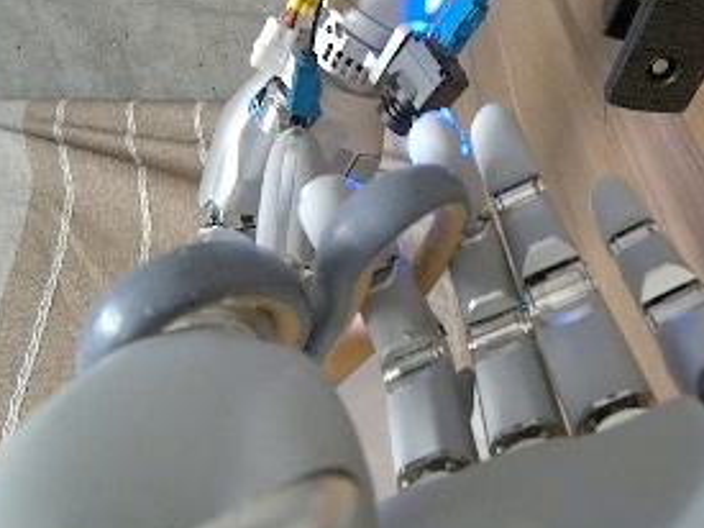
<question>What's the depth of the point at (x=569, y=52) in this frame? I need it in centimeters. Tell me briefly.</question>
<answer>The z-distance from the camera to the point at (x=569, y=52) is 37.1 cm.</answer>
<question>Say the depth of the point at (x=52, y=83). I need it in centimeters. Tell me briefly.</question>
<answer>The point at (x=52, y=83) has a depth from the camera of 102.4 cm.</answer>
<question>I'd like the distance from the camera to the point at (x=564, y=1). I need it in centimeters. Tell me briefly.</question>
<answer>From where the picture was taken, the point at (x=564, y=1) is about 38.2 cm away.</answer>
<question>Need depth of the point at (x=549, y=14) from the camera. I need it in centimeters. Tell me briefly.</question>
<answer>Looking through the camera, the point at (x=549, y=14) is about 41.6 cm away.</answer>
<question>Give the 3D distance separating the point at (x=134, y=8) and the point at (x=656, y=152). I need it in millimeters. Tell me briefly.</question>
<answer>The distance of the point at (x=134, y=8) from the point at (x=656, y=152) is about 859 mm.</answer>
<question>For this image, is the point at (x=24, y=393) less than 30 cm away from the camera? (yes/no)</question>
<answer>No.</answer>
